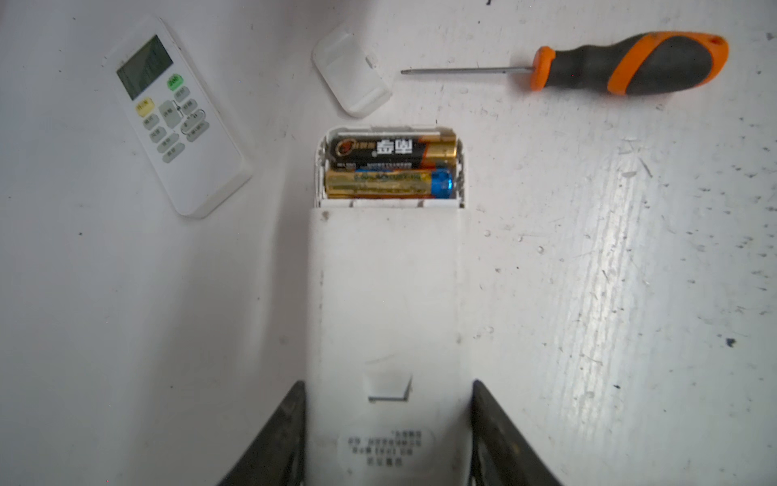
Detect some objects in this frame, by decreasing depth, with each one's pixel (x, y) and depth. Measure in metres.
- orange black screwdriver: [657, 62], 0.127 m
- black battery: [407, 151], 0.093 m
- gold blue battery: [434, 183], 0.091 m

